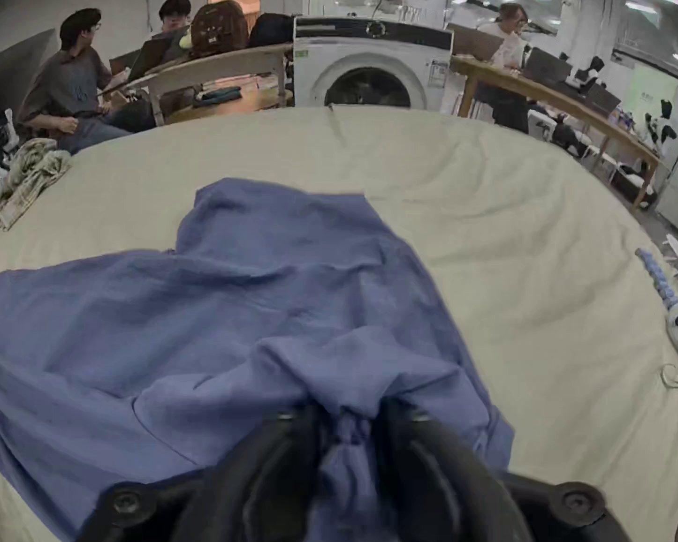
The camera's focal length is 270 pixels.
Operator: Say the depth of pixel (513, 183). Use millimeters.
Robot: ~338 millimeters.
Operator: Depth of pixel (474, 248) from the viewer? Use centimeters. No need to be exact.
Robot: ~24 centimeters.
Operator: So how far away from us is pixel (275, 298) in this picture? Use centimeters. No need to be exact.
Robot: ~18 centimeters.
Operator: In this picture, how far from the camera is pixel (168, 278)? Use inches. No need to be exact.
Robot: ~7 inches.
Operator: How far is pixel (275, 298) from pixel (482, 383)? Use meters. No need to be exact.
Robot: ~0.15 meters.
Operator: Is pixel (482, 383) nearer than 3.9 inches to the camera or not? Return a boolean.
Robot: False
